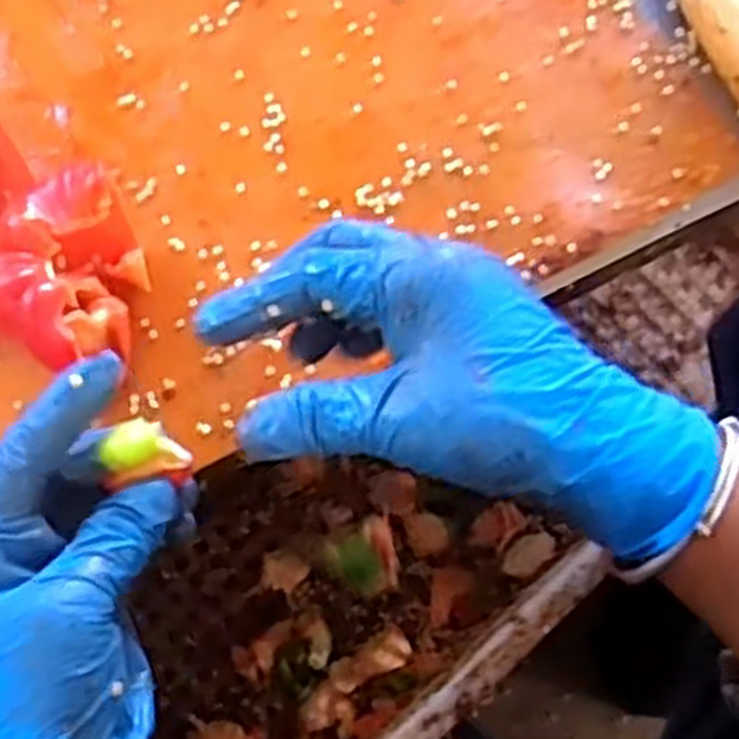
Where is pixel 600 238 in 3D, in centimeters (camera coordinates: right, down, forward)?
(10.9, -6.1, 50.7)

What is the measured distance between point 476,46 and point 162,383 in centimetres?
23.6

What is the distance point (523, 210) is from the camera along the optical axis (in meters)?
0.515

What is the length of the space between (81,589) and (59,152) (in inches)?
10.80

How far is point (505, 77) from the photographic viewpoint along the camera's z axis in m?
0.541

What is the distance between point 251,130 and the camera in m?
0.537

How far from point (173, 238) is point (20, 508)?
201 millimetres

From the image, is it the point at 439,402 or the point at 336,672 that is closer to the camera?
the point at 439,402

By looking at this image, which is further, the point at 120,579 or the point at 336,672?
the point at 336,672

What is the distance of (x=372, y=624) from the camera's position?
0.814 metres

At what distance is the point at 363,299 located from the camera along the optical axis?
0.353 meters

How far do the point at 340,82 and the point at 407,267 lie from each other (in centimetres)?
22.5

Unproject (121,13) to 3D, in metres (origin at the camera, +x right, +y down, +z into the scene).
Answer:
(-0.132, -0.188, 0.562)

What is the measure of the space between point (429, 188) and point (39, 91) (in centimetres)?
20.7

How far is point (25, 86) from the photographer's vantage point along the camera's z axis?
0.542 meters

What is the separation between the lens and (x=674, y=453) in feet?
1.109

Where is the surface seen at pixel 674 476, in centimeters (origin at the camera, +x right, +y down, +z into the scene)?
(9.7, 3.5, 33.6)

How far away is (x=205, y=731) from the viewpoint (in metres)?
0.757

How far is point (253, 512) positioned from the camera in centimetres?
85.2

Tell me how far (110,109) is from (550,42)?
22.7 cm
